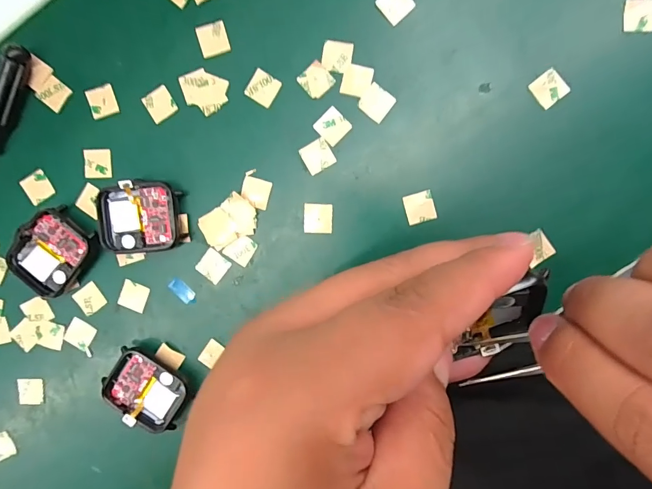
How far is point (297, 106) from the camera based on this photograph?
21.5cm

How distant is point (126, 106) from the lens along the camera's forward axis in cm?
22.1

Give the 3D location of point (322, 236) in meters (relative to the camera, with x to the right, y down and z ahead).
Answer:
(-0.002, -0.004, 0.220)

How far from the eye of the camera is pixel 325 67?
0.695 feet

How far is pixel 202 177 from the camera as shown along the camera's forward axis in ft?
0.728

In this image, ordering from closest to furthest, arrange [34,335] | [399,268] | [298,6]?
[399,268], [298,6], [34,335]

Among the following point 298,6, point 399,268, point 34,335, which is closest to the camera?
point 399,268

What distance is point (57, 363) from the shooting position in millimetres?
237

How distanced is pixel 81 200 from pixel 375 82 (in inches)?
6.91

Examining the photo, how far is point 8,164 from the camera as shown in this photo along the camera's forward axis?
0.750 feet

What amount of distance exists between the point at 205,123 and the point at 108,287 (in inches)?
4.28

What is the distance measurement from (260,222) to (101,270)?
0.096 metres

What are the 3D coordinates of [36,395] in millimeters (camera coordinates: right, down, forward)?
(-173, 90, 238)

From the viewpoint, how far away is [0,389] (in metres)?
0.236

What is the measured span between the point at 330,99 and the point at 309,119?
15 millimetres

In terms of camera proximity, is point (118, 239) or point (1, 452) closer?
point (118, 239)

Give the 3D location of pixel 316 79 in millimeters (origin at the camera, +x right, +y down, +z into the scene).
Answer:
(-5, -88, 213)

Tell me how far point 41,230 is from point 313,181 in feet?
0.499

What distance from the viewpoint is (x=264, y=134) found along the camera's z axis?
21.7 centimetres

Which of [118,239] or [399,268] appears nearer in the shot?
[399,268]

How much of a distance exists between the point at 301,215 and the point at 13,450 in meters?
0.226

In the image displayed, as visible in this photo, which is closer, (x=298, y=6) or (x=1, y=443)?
(x=298, y=6)

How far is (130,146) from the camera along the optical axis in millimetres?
224
